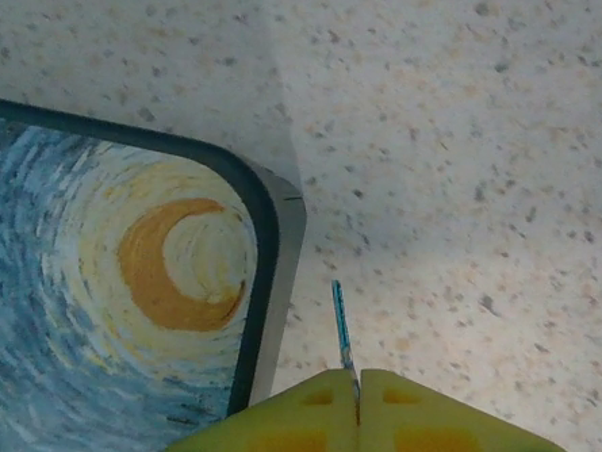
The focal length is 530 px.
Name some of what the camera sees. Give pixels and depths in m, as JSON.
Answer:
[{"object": "key", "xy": [342, 326], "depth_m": 0.149}]

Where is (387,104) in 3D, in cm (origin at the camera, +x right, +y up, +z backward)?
(2.5, 3.5, -14.9)

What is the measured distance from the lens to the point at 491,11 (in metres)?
0.144

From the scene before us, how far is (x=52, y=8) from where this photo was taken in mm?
156

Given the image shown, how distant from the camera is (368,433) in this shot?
2.74 inches

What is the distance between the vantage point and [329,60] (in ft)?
0.490

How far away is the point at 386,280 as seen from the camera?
0.152 meters

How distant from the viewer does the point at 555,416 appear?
0.150 metres

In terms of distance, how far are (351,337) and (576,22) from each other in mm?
112

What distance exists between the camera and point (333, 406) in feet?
0.256

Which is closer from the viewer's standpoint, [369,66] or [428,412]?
[428,412]

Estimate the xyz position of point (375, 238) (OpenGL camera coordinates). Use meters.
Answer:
(0.022, -0.004, -0.151)

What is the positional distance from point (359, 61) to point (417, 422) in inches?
4.18

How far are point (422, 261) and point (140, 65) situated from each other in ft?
0.324

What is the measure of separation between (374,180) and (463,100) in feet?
0.113

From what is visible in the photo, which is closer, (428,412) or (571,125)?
(428,412)

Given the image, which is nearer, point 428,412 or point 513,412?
point 428,412

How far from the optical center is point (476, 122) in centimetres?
14.7
